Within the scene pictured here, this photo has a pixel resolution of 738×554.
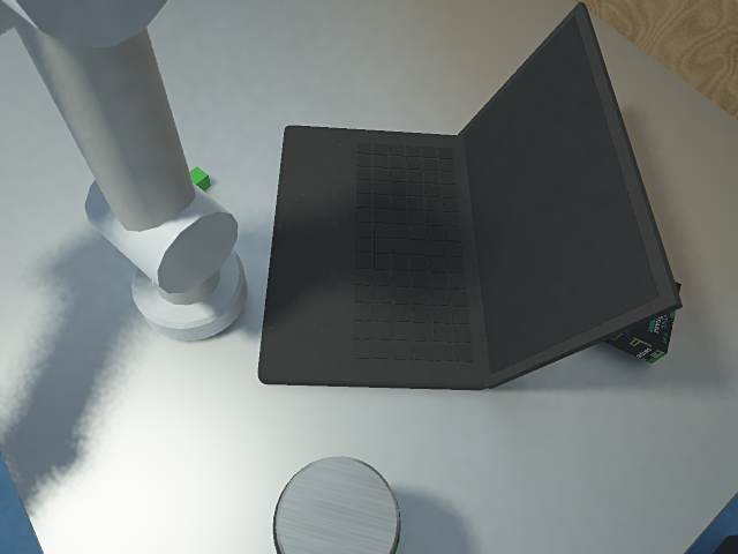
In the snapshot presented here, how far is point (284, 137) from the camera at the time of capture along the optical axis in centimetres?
61.1

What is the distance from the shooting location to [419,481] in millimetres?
449

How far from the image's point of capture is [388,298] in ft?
1.699

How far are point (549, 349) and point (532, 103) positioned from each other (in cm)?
24.6

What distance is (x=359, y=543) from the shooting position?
313mm

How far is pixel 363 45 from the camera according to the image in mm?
719

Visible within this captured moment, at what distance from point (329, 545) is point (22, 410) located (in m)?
0.308

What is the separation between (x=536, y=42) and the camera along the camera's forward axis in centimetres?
75.3

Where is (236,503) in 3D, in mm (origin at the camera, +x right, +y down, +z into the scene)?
(-107, 183, 429)

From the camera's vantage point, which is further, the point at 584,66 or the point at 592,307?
the point at 584,66

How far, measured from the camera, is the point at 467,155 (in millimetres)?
604

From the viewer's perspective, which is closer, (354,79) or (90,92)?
(90,92)

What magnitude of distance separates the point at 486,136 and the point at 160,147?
368 millimetres

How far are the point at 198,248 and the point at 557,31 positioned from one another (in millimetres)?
391

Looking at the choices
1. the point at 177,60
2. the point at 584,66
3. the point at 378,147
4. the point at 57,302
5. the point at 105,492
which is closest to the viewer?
the point at 105,492

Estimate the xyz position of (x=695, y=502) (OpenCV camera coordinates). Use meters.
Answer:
(0.283, 0.195, 0.459)

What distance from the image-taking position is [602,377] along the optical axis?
0.509 metres

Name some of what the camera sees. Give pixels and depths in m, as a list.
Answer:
- laptop (465,238): 0.562 m
